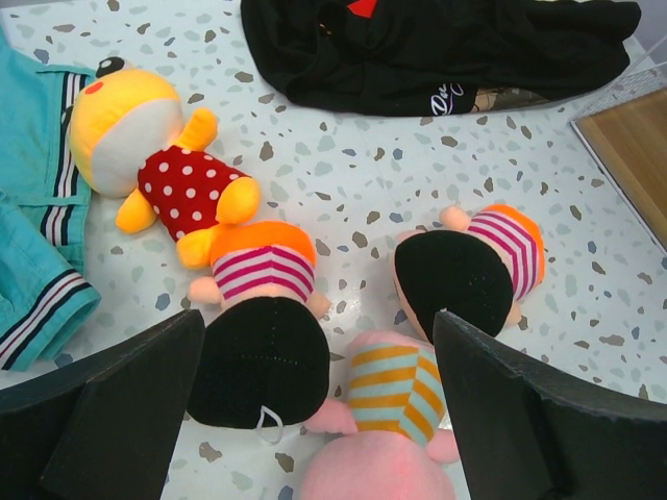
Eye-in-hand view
Prompt: is the black garment located at [422, 52] more right than the gripper fingers
(yes/no)
Response: yes

Prompt: Along the tool's pointing axis, how far past the tip is the black garment located at [422, 52]? Roughly is fine. Tell me briefly.
Response: 42 cm ahead.

